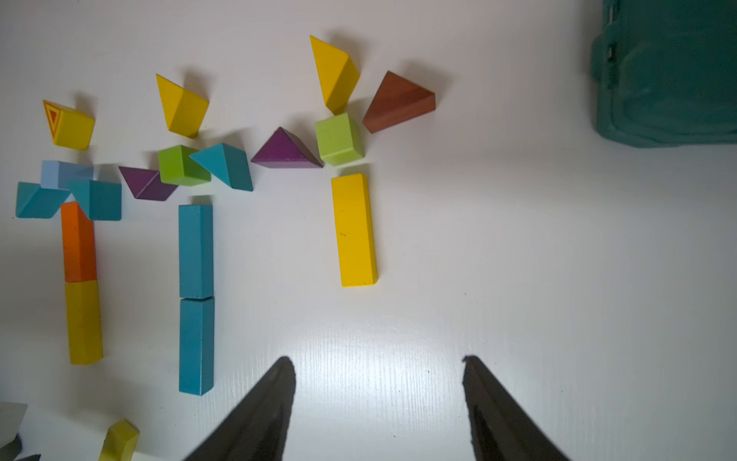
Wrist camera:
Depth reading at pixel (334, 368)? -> It's 243 mm away.
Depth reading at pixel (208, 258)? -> It's 268 mm away.
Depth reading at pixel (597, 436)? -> It's 196 mm away.
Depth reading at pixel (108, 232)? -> It's 307 mm away.
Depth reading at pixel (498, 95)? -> It's 212 mm away.
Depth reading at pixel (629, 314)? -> It's 192 mm away.
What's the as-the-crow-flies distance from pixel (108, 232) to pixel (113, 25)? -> Just about 229 mm.
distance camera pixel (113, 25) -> The depth is 308 mm.
